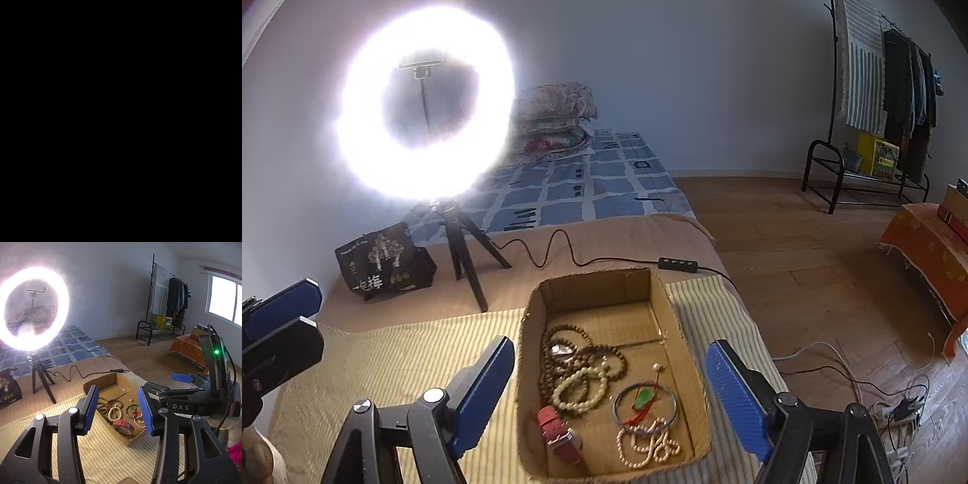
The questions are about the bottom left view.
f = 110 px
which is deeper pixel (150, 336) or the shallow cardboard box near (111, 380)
pixel (150, 336)

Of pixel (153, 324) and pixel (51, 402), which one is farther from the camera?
pixel (153, 324)

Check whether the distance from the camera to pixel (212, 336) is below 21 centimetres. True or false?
true

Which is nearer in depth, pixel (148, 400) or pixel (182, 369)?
pixel (148, 400)

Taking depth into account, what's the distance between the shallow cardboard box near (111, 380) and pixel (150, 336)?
155 centimetres

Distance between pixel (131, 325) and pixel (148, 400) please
227 centimetres

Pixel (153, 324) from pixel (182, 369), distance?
105 centimetres

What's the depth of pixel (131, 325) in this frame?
222 centimetres

